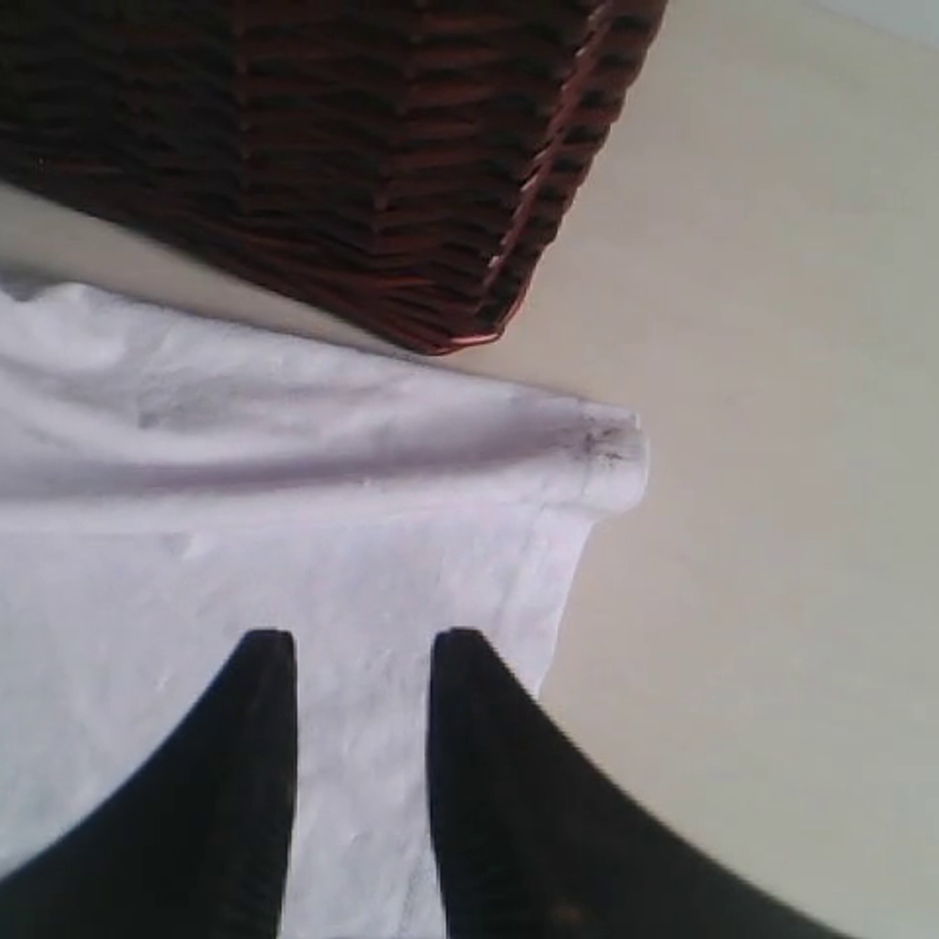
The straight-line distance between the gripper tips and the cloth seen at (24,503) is 23.8 cm.
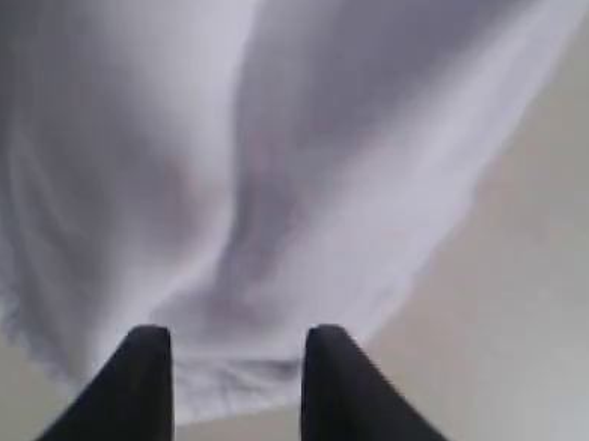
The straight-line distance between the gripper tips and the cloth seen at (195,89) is 5.9 cm.
